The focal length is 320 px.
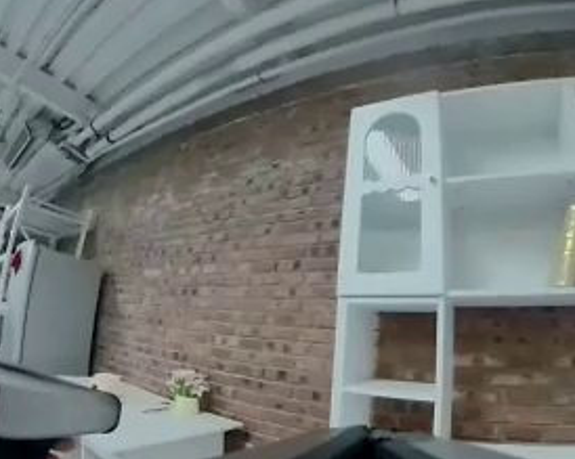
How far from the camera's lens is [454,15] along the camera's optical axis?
1208 mm

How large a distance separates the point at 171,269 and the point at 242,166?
2.415ft

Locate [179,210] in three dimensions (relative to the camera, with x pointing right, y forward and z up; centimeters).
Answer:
(-68.4, 204.2, 12.5)

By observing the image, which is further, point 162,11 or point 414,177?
point 162,11

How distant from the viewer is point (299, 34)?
1.51 meters

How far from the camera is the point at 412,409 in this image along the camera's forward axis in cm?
89.5

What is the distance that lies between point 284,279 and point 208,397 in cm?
70.5

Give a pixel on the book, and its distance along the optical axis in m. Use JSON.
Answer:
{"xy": [573, 246], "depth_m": 0.572}

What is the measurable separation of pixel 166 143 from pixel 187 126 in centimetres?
23.9

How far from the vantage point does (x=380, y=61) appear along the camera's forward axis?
1.53m

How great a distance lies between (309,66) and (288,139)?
466 mm

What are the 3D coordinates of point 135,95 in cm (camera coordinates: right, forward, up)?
(-105.2, 211.3, 91.5)

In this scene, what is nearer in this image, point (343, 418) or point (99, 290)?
point (343, 418)

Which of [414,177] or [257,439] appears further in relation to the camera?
[257,439]

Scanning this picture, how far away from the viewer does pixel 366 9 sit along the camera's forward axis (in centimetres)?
129.9

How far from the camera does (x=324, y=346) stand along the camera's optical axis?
117.6 centimetres

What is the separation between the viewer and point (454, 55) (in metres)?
1.29

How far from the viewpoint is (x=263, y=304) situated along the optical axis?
4.641 ft
